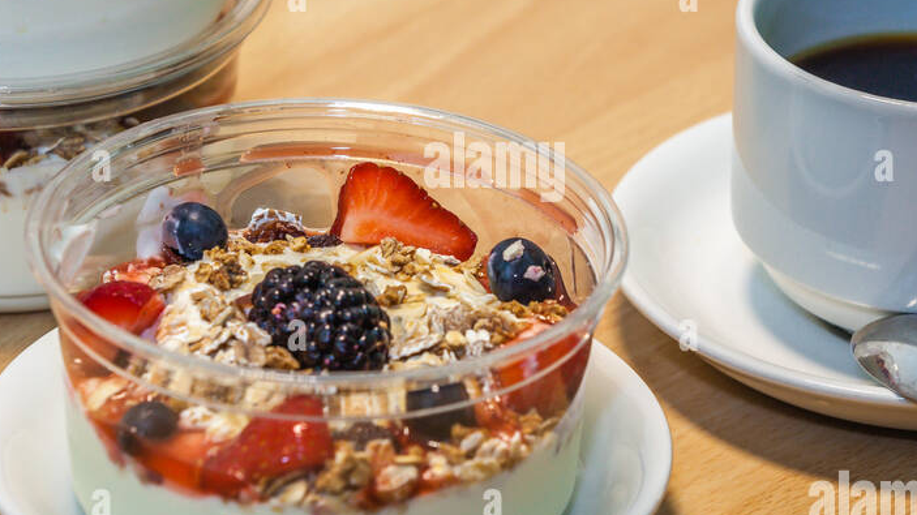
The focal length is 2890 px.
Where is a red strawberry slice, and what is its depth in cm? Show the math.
Location: (397, 214)
Endpoints: (341, 193), (476, 243)
Size in the image = sqrt((476 - 341)^2 + (243 - 193)^2) = 144 px
Actual size: about 3.1 cm
Depth = focal length * actual size / size in the image = 2890 * 3.1 / 144 = 62.2 cm
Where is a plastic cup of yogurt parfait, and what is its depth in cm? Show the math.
Location: (326, 344)
Endpoints: (63, 339), (586, 350)
Size in the image = sqrt((586 - 63)^2 + (350 - 339)^2) = 523 px
Actual size: about 10.3 cm
Depth = focal length * actual size / size in the image = 2890 * 10.3 / 523 = 56.9 cm
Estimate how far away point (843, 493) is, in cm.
60.8
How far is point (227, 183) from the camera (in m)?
0.628
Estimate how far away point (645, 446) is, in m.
0.593
